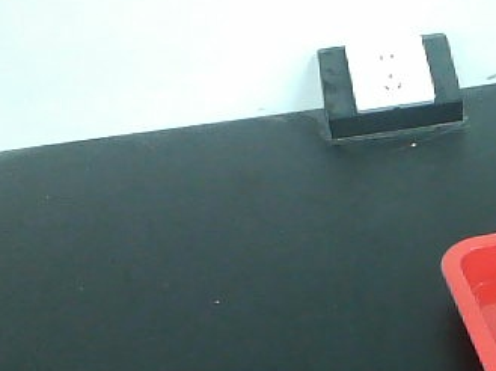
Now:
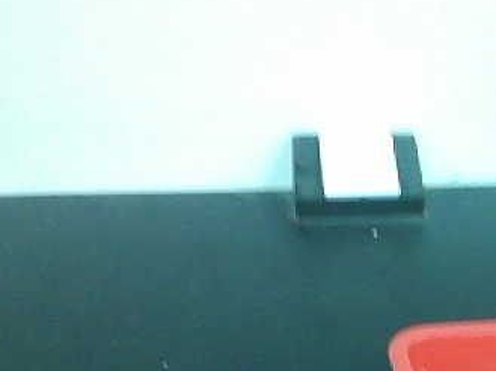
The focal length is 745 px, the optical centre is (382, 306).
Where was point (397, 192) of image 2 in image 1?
[432, 97]
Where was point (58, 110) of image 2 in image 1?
[76, 52]
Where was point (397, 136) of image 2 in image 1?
[427, 38]
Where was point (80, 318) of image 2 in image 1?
[128, 262]
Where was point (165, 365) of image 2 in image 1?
[217, 301]
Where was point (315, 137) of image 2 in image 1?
[342, 49]
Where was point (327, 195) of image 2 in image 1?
[360, 108]
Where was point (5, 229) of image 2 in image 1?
[42, 181]
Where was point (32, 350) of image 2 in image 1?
[85, 298]
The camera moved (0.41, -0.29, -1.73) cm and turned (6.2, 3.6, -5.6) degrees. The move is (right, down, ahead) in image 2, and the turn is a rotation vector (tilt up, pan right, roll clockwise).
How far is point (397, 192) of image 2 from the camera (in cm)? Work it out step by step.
Match in image 1: (432, 97)
Lens distortion: small
Corrected for the turn = (432, 97) rotated by (-6.2, -3.6, 5.6) degrees = (400, 186)
Parallax in y = 186 - 192 = -6 px, too small to triangulate
Depth by eye ≈ 83.2 cm
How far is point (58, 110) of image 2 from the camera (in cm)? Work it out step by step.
Match in image 1: (76, 52)
Lens distortion: small
Corrected for the turn = (76, 52) rotated by (-6.2, -3.6, 5.6) degrees = (53, 103)
Parallax in y = 103 - 110 = -7 px, too small to triangulate
Depth by eye ≈ 81.1 cm
